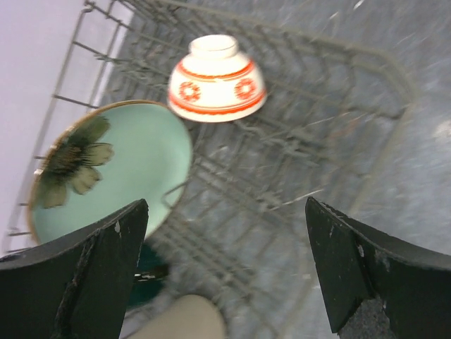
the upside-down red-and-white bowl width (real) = 0.10 meters
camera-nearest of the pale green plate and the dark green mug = the pale green plate
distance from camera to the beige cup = 0.31 meters
